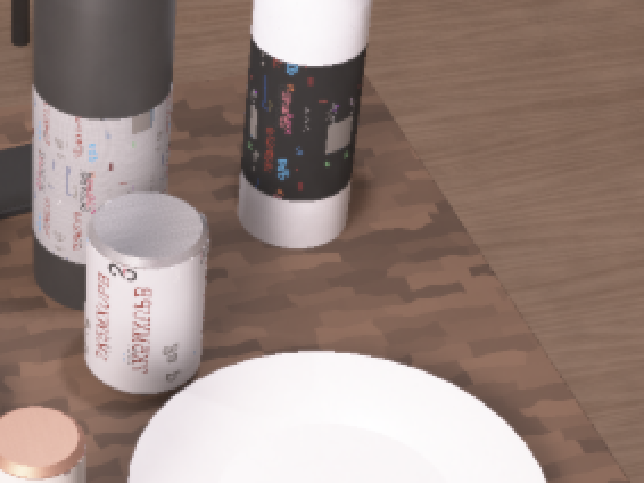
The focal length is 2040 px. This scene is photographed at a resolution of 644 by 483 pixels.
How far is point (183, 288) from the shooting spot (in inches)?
48.68

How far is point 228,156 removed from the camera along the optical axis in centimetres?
149.2

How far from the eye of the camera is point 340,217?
55.88 inches

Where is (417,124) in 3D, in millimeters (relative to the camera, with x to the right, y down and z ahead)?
(135, -167, 2950)

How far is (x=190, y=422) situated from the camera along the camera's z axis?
4.102 ft

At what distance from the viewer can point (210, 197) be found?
1451 mm

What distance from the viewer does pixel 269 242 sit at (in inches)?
55.70

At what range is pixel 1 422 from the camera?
3.482 ft

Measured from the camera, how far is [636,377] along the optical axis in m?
2.564

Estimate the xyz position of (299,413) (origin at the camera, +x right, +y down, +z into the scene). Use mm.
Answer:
(-14, 106, 1275)

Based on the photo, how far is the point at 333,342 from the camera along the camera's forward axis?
134.0cm
